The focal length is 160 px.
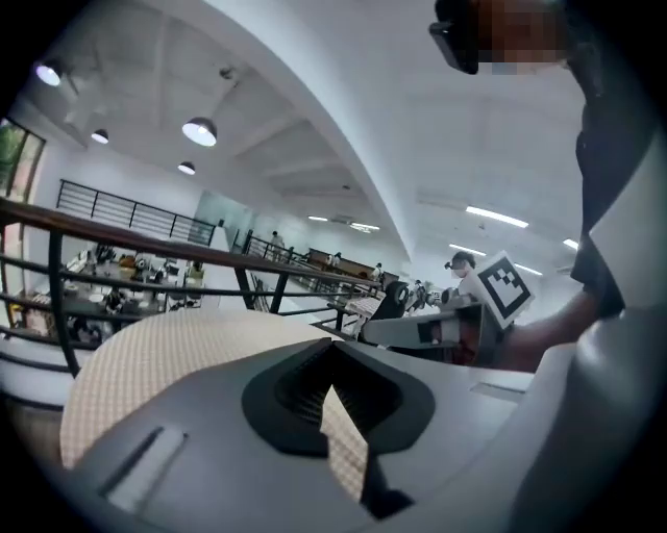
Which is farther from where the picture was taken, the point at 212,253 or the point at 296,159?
the point at 296,159

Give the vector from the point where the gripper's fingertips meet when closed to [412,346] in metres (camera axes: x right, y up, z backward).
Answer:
(0.070, -0.028, -0.024)

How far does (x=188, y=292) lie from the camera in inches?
25.99

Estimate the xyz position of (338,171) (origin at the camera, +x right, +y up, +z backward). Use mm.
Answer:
(162, 2855, -4443)

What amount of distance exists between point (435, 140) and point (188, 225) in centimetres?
792.9

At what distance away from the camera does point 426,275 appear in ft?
20.14

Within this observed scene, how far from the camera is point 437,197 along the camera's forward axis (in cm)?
386.1

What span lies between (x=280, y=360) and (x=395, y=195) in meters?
3.31

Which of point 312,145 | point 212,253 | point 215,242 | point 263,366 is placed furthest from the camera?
point 215,242

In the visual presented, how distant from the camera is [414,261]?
6.41 m

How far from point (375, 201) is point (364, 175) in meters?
0.70

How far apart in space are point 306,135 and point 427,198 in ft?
12.37

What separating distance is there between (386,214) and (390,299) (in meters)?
2.10

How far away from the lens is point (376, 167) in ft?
6.23

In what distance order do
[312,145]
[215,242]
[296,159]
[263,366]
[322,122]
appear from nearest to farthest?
[263,366] < [322,122] < [312,145] < [296,159] < [215,242]

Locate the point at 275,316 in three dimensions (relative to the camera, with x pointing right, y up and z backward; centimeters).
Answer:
(-31.4, -29.4, -80.9)

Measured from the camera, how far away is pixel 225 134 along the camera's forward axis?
3531mm

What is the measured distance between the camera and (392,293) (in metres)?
1.18

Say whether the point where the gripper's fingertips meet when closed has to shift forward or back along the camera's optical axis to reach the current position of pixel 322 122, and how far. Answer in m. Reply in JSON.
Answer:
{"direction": "forward", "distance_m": 0.994}

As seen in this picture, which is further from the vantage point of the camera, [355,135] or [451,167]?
[451,167]

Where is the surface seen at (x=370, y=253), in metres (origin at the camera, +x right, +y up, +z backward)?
(1.727, 0.463, -7.108)

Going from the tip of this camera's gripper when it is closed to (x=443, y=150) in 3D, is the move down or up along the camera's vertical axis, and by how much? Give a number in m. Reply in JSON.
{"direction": "up", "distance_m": 2.286}

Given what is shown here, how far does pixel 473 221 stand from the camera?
3880mm

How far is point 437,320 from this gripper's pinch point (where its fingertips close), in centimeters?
9.2

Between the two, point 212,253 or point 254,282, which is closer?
point 212,253

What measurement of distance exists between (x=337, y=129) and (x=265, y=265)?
1.33 metres

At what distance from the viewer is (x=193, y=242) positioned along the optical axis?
5.02 m
